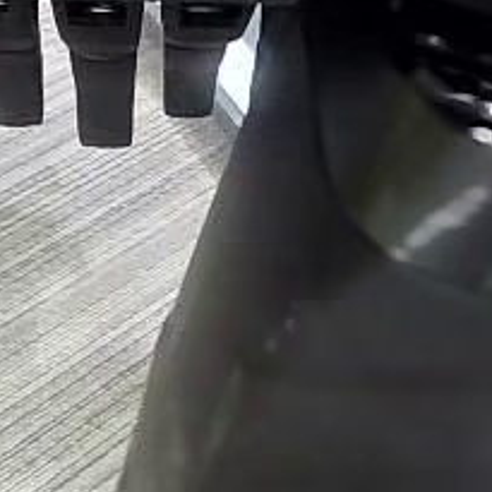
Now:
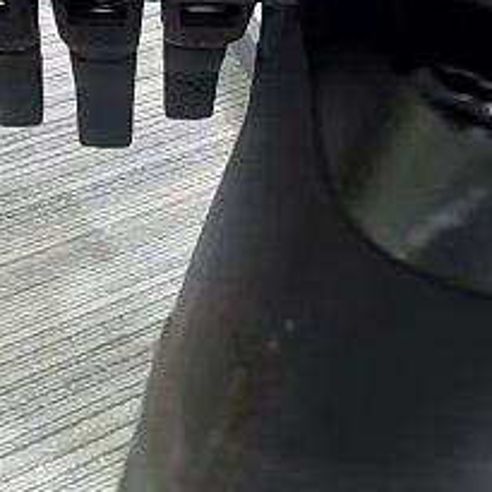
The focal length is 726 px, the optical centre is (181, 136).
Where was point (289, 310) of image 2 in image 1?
on the gripper
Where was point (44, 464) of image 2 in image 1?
out of view
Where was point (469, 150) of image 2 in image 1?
on the gripper
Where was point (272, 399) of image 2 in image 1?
on the gripper
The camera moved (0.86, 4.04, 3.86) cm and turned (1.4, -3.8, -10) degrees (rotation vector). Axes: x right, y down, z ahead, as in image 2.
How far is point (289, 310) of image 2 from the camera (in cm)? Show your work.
Same point in image 1: it moves with the camera, so can't triangulate
Estimated depth ~ 6.4 cm
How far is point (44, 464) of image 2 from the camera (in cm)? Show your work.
Same point in image 1: out of view, so can't triangulate
Estimated depth ~ 45.2 cm
